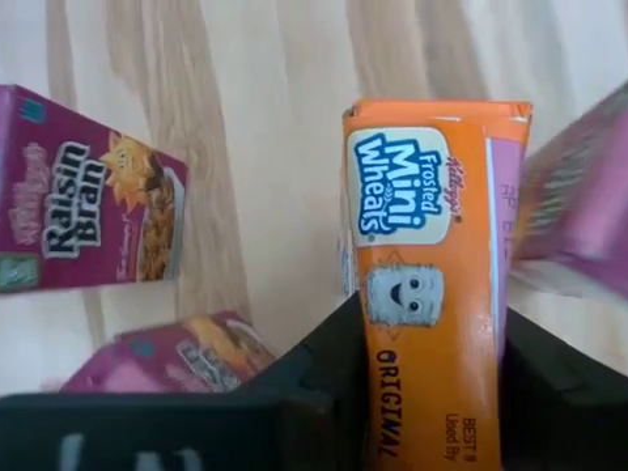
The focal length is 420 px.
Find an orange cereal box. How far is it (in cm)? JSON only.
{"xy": [431, 249], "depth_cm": 6.7}
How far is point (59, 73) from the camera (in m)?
0.266
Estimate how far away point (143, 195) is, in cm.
21.4
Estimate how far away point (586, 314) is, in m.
0.252
